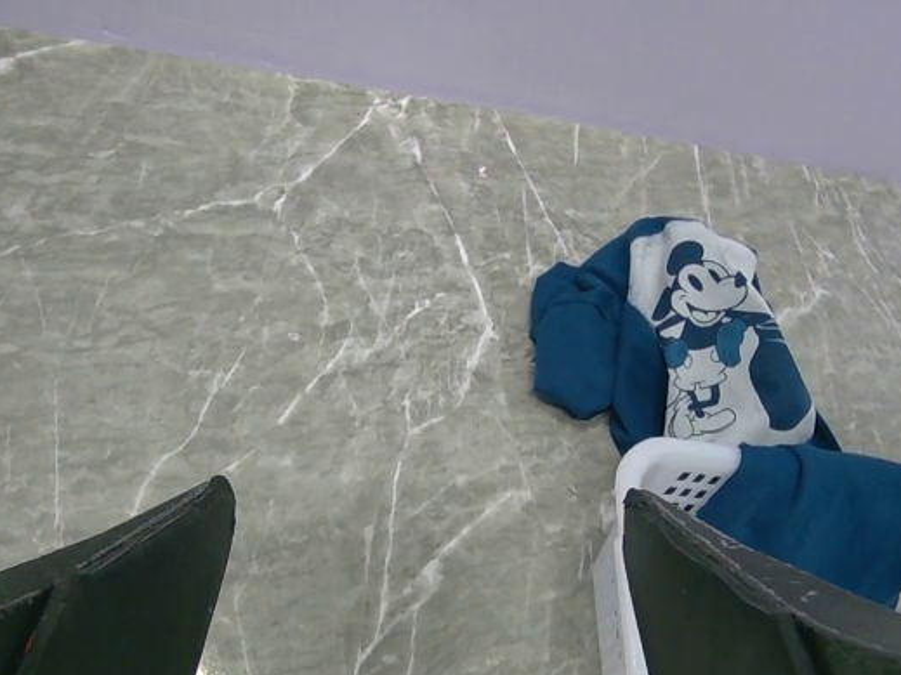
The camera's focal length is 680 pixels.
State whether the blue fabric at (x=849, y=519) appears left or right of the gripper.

right

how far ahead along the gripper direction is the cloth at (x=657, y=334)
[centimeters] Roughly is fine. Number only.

27

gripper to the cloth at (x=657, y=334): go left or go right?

right

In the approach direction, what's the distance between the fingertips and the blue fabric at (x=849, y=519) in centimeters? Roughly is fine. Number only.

13

